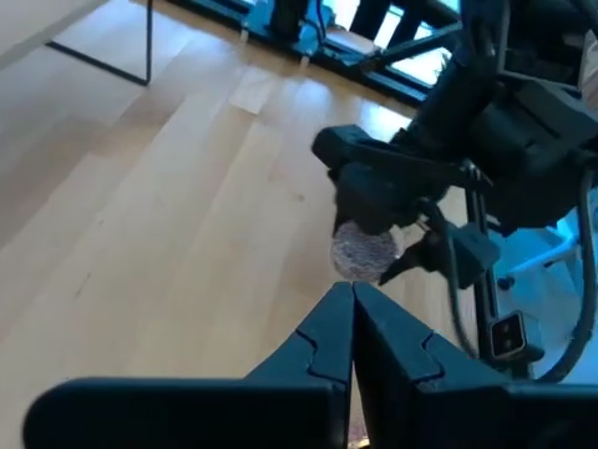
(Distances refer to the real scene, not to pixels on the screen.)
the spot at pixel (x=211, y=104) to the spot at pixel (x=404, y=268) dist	354 mm
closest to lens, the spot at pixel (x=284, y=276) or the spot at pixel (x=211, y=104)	the spot at pixel (x=284, y=276)
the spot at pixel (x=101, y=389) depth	35 mm
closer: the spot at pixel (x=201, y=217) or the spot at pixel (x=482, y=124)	the spot at pixel (x=482, y=124)
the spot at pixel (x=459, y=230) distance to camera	320 mm
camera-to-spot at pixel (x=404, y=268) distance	352 mm
